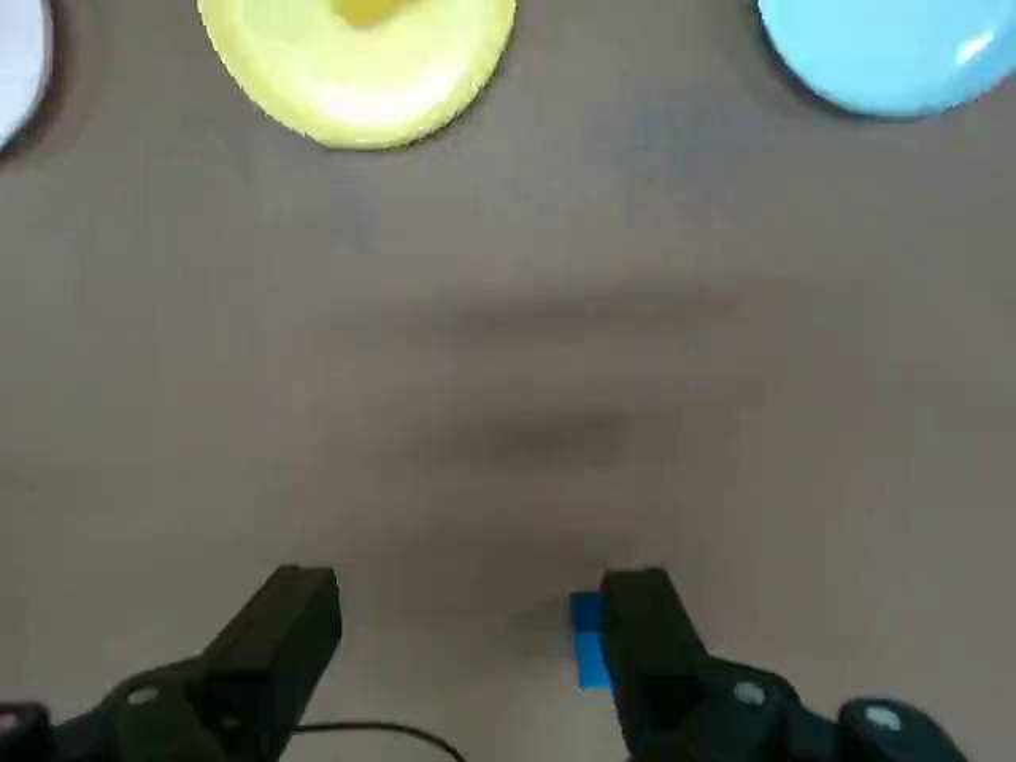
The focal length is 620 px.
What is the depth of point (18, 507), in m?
0.457
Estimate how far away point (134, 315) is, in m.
0.414
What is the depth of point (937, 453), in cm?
43.7
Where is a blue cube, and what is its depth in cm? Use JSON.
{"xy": [586, 640], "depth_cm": 42.9}
